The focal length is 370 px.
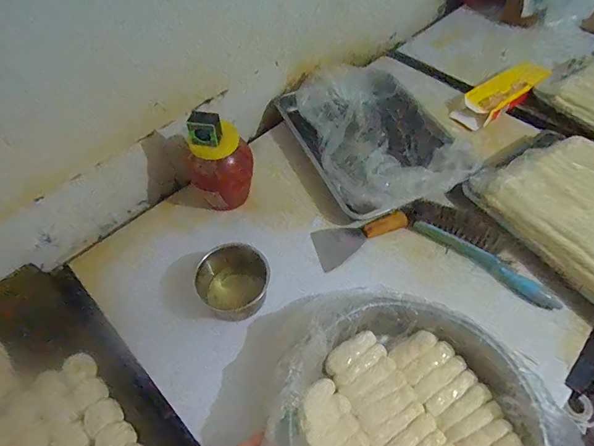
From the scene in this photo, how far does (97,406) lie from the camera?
62.7 centimetres

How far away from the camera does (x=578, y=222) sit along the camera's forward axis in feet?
2.347

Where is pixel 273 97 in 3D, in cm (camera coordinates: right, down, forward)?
(-6.5, -35.5, 105.4)

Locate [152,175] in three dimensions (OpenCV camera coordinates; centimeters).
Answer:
(-32.8, -10.7, 84.9)

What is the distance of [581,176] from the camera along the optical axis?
768 mm

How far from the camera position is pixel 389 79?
1.114 meters

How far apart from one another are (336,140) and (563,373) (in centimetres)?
68.0

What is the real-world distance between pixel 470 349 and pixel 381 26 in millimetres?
1134

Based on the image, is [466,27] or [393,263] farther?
[466,27]

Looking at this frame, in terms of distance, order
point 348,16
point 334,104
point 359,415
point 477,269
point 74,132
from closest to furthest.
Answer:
point 359,415 → point 74,132 → point 477,269 → point 334,104 → point 348,16

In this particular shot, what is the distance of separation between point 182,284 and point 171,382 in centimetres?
17.1

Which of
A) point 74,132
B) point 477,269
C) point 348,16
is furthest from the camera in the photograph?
point 348,16

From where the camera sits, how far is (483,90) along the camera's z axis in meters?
1.045

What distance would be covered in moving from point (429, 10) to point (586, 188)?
41.01 inches

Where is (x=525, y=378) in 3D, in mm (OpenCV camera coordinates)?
(335, 229, 549)

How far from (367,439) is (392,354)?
13.7 cm

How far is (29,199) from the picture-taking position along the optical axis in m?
0.706

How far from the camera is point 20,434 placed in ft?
1.961

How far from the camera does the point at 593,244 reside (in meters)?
0.693

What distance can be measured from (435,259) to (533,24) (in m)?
1.071

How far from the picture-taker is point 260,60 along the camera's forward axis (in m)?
0.948

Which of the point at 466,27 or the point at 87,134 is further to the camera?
the point at 466,27
